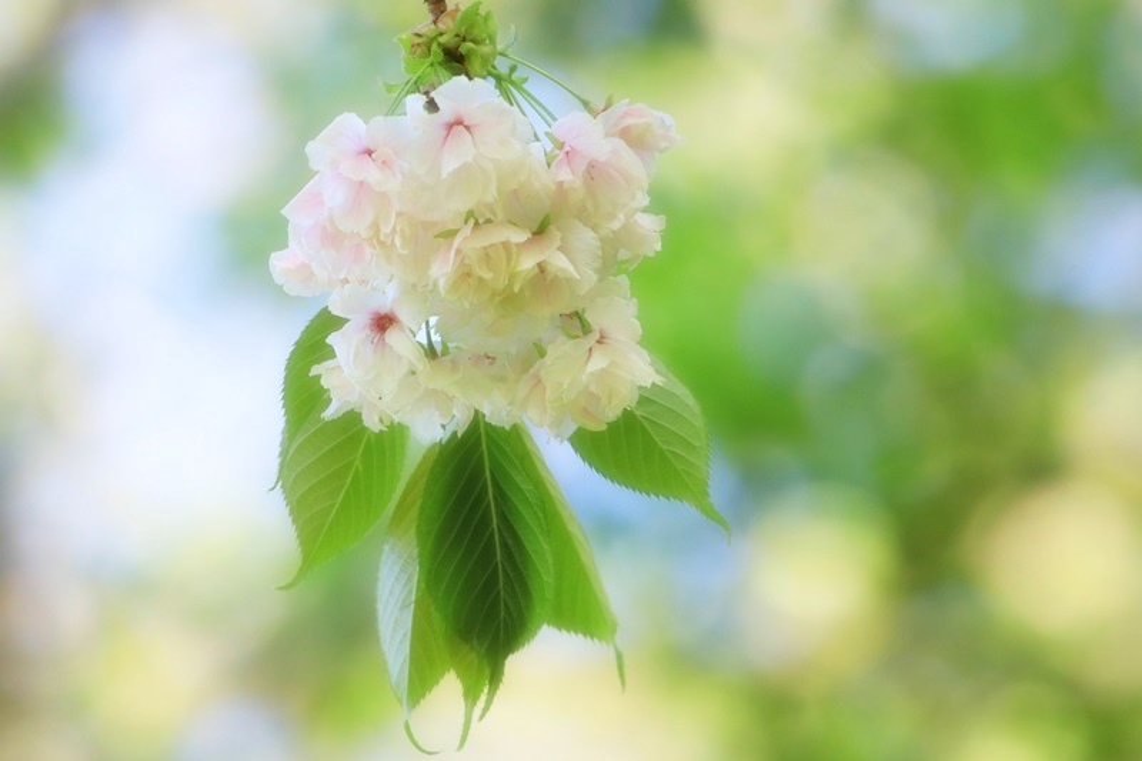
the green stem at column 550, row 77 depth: 50.4 centimetres
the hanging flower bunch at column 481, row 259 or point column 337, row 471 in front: the hanging flower bunch at column 481, row 259
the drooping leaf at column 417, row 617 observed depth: 49.0 centimetres
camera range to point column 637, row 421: 50.4 centimetres
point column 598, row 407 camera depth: 45.1 centimetres
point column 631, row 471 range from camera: 50.4 centimetres
